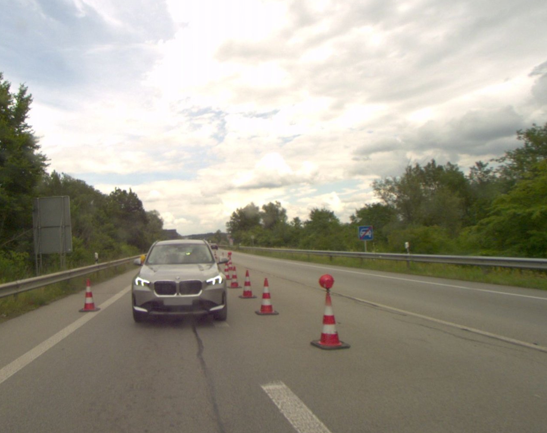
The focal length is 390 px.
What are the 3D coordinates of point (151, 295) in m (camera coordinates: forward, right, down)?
(6.49, -2.16, 1.37)

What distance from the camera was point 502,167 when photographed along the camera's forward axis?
209ft

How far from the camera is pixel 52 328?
23.1ft

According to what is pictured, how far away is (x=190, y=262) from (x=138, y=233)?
136 feet

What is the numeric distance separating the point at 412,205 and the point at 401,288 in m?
38.8

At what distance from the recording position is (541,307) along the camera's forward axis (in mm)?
10376

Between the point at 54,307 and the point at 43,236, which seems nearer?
the point at 54,307

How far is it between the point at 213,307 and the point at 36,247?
1442 cm

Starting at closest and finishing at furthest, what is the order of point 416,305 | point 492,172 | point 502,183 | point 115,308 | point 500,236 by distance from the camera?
point 115,308, point 416,305, point 500,236, point 502,183, point 492,172

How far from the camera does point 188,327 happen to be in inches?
287

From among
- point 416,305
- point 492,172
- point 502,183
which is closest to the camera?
point 416,305

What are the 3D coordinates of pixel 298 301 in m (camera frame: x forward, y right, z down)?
(10.94, 0.54, 2.31)

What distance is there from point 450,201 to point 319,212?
2149 centimetres

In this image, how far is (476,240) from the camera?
2199 cm

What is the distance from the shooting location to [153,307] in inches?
258

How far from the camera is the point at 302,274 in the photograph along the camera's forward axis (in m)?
19.2

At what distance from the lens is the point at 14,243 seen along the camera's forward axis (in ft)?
49.4

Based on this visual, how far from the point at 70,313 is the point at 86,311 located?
92cm

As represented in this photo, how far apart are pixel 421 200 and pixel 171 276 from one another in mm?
48764

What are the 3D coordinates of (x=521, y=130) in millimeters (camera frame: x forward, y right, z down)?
(81441, 39778, -14067)

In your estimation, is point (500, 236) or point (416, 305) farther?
point (500, 236)

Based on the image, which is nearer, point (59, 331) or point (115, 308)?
point (59, 331)

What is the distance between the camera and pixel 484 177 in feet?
244
